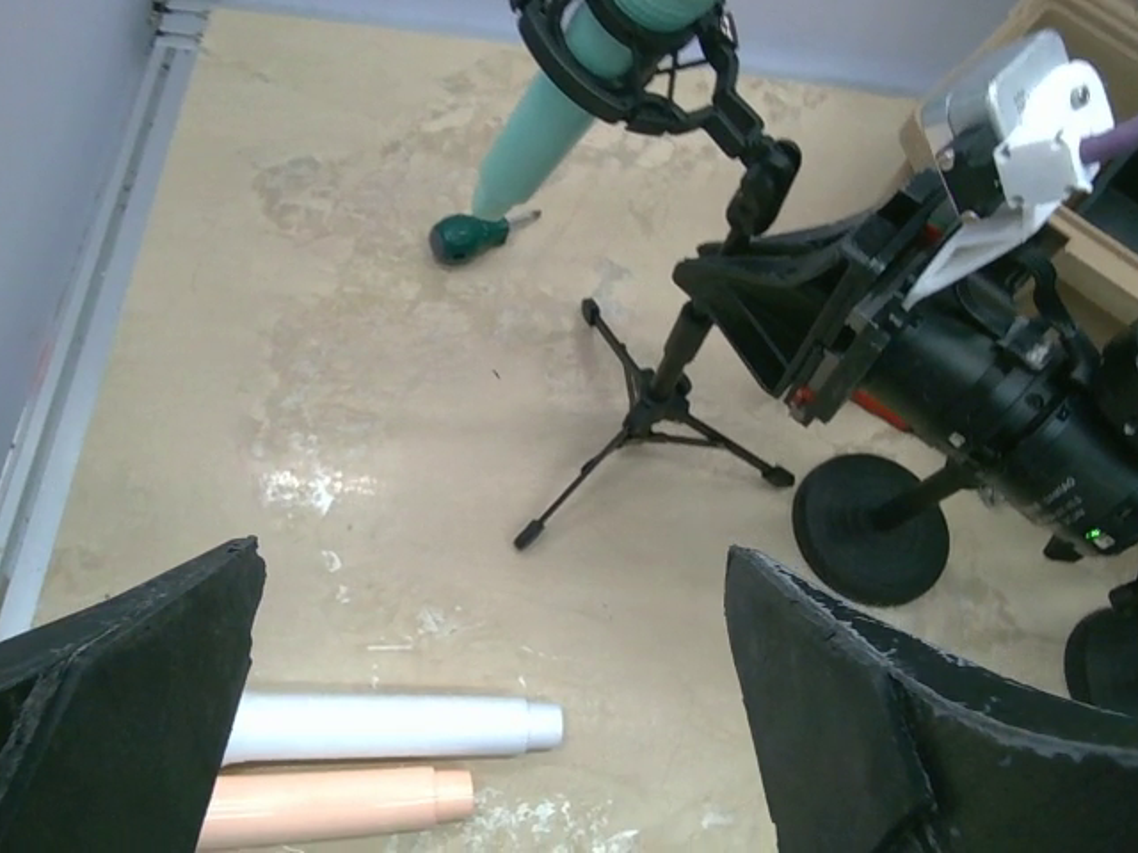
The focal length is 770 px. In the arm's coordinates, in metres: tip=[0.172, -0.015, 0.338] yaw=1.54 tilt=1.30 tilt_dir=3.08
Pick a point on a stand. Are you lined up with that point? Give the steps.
Stand: at (658, 390)
Going straight down, the gripper lands at: (456, 718)
Offset right in the picture ≈ 0.113 m
Offset up in the picture ≈ 0.186 m
Picture right, in the arm's axes = (cos(yaw), sin(yaw)) = (cos(1.54), sin(1.54)) = (0.031, 1.000)
Picture up, in the arm's axes = (-sin(yaw), cos(yaw)) = (-1.000, 0.031)
Move = offset right × picture right + offset up × picture up = 0.113 × (0.031, 1.000) + 0.186 × (-1.000, 0.031) = (-0.182, 0.119) m
New position = tip + move = (0.172, -0.015) + (-0.182, 0.119) = (-0.010, 0.104) m
Length of the move = √((-0.182)² + 0.119²) = 0.217 m
Lined up (within 0.02 m)? 0.217 ≥ 0.02, so no
